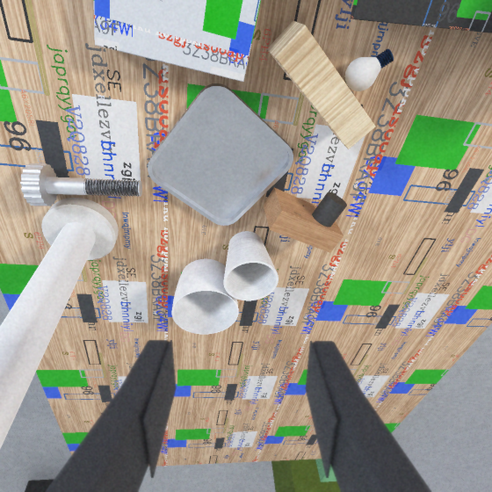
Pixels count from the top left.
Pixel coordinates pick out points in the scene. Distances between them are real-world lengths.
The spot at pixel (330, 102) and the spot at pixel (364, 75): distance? About 47 millimeters.
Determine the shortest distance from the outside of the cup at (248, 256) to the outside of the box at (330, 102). About 161 millimeters.
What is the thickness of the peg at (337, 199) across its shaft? About 29 millimeters.
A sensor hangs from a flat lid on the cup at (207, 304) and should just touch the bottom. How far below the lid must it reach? About 72 millimeters.
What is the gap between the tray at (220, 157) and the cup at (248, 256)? About 24 millimeters.
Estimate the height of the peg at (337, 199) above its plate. About 34 millimeters.
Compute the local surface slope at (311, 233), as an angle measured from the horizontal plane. About 0°.
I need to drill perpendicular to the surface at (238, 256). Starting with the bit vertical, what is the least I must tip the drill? About 82°.
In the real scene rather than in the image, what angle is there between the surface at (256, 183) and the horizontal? About 0°.
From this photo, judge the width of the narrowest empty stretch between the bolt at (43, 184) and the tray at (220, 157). About 12 millimeters.
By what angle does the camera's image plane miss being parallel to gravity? About 52°.
